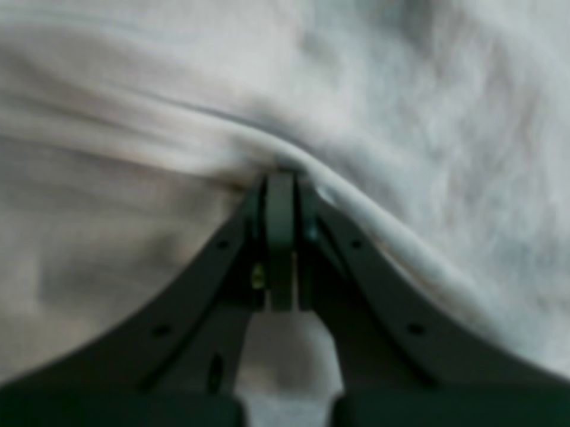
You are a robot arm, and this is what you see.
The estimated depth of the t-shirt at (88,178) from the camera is twelve centimetres.
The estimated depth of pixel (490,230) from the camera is thirteen centimetres.
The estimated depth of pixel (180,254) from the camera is twelve centimetres.
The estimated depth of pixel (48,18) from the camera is twelve centimetres.
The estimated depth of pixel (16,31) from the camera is twelve centimetres.
